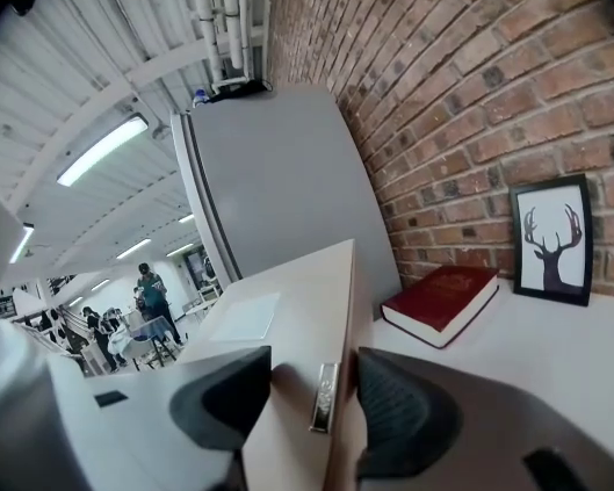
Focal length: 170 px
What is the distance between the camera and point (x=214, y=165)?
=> 0.467m
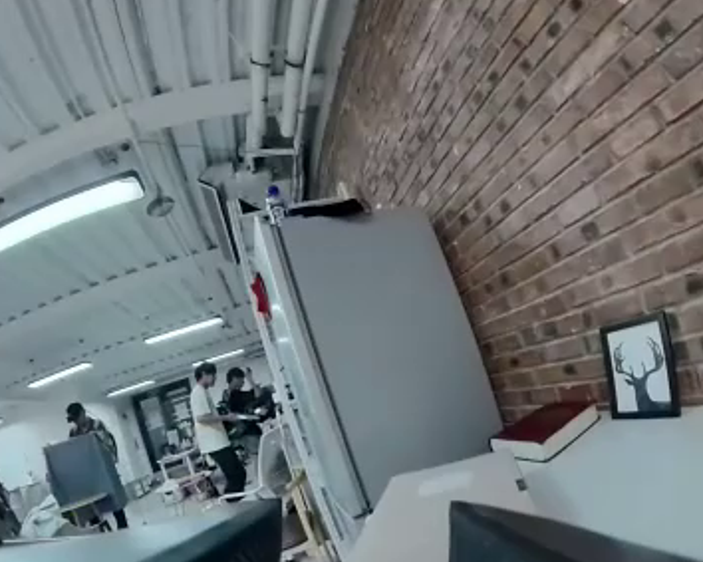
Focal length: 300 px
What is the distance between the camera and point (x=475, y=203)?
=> 0.907m
